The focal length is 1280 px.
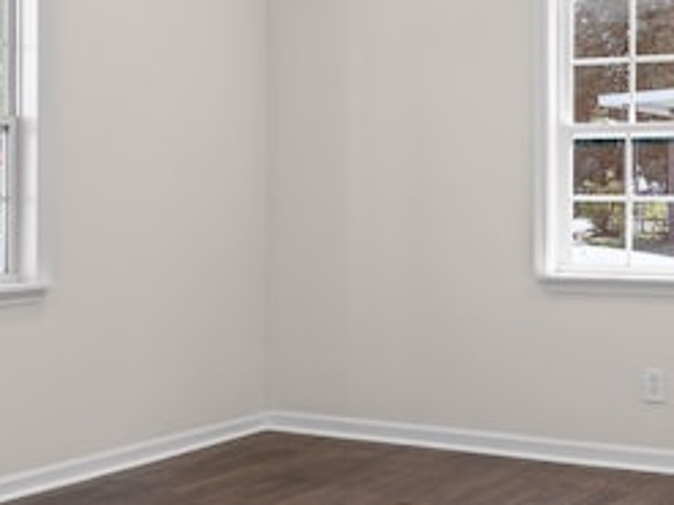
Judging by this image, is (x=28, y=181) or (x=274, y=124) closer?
(x=28, y=181)

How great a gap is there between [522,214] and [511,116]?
44cm

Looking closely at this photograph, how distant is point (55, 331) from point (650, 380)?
7.95 feet

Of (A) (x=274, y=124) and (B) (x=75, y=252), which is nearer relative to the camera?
(B) (x=75, y=252)

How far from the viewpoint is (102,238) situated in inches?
211

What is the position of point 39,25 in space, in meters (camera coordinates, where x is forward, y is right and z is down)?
(5.03, -1.15, -0.88)

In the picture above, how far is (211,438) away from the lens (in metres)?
5.96

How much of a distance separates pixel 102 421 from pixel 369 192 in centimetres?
160

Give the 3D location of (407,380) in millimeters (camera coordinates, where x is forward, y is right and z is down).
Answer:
(5909, 330, 590)

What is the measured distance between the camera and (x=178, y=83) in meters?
5.72

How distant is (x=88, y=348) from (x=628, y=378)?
224 cm

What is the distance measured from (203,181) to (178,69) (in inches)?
20.6

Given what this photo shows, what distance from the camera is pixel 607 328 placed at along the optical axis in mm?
5379

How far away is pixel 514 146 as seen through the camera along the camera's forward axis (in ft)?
18.3

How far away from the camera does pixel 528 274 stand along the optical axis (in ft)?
18.3

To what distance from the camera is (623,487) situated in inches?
196

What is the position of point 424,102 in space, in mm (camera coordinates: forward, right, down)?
(5823, 401, -687)

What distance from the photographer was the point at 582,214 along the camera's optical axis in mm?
5560

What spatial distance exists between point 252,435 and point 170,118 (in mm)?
1564

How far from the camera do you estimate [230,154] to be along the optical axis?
605 cm
